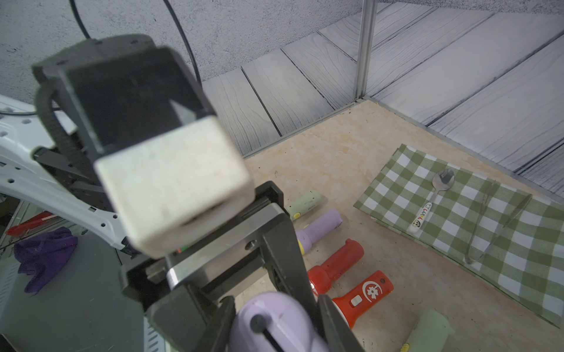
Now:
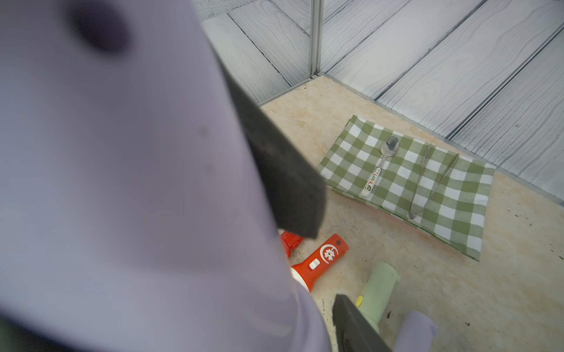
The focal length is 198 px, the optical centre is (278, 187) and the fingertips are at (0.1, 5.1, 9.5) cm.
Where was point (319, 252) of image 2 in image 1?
[361, 288]
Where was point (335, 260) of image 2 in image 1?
[379, 299]
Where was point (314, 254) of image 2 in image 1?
[355, 290]
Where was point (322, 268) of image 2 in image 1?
[365, 306]
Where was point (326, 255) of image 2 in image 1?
[369, 293]
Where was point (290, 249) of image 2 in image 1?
[331, 281]
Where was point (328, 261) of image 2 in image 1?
[371, 299]
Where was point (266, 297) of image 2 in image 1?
out of view
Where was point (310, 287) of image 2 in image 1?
[351, 324]
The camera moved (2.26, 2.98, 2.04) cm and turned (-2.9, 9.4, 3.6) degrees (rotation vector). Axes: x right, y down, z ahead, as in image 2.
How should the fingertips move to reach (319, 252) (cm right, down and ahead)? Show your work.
Same point in image 1: (361, 288)
Lens distortion: small, but non-square pixels can throw off triangulation
Depth by eye ≈ 33.7 cm
Right of the camera ≈ 7.0 cm
Down from the camera ≈ 10.4 cm
From the fingertips = (right, down, depth) − fingertips = (7.0, 10.4, 33.7) − (0.1, 5.1, 9.5) = (6.9, 5.3, 24.2) cm
Would the fingertips close on that exact spot? no
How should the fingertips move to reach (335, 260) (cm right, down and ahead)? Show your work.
Same point in image 1: (379, 299)
Lens distortion: small, but non-square pixels can throw off triangulation
Depth by eye ≈ 33.3 cm
Right of the camera ≈ 9.7 cm
Down from the camera ≈ 11.4 cm
From the fingertips = (right, down, depth) − fingertips = (9.7, 11.4, 33.3) − (0.1, 5.1, 9.5) = (9.6, 6.3, 23.8) cm
Would the fingertips close on that exact spot? no
